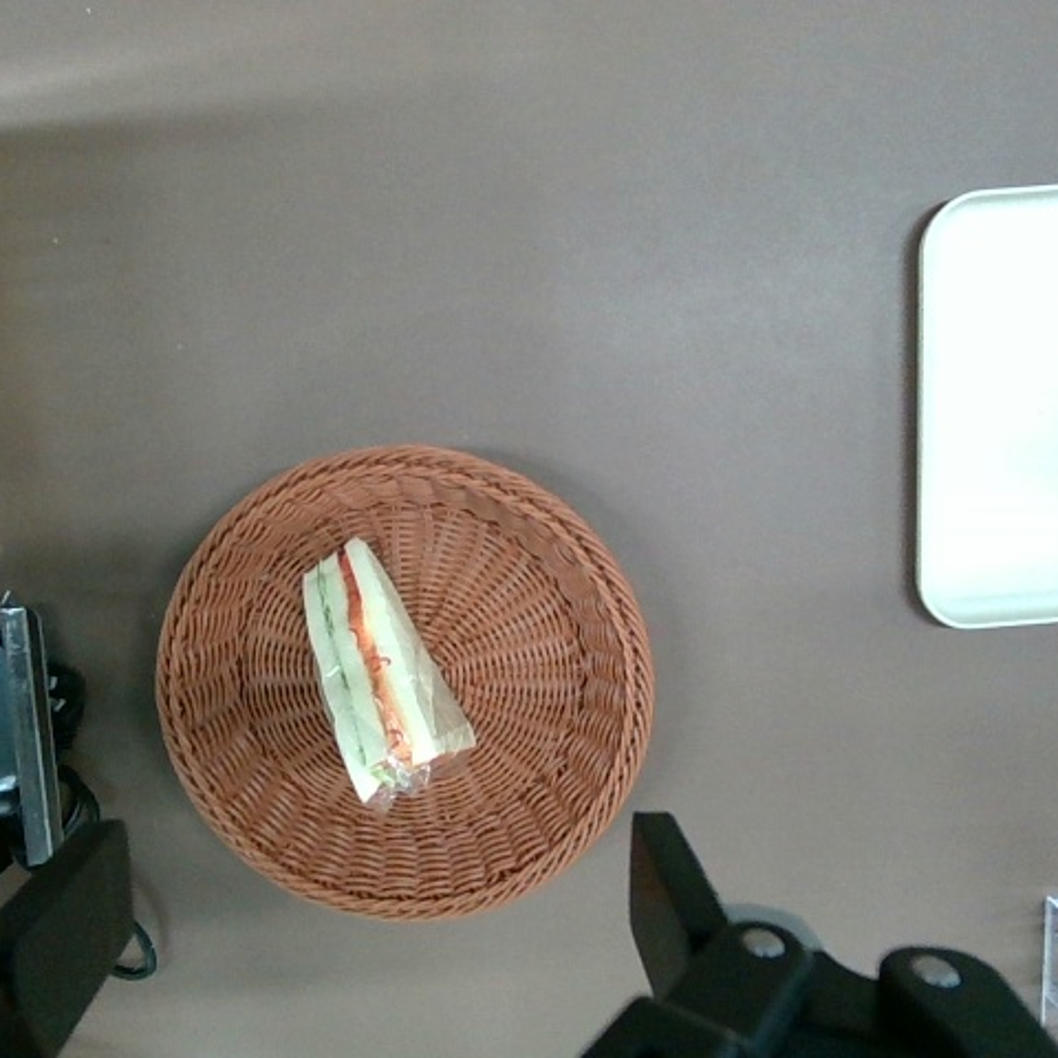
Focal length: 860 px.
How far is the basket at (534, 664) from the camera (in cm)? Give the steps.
True span ≈ 29.1 cm
Opposite edges: (157, 682), (653, 682)
Apparent span = 653 - 157 = 496 px
Depth = focal length · true span / apparent span = 860 · 29.1 / 496 = 50.5 cm
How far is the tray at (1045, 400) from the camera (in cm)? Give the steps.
True span ≈ 26.8 cm
Opposite edges: (1055, 186), (1055, 622)
Apparent span = 622 - 186 = 436 px
Depth = focal length · true span / apparent span = 860 · 26.8 / 436 = 52.9 cm
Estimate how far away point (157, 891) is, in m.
0.59
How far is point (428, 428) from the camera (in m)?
0.53
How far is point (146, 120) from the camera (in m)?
0.50
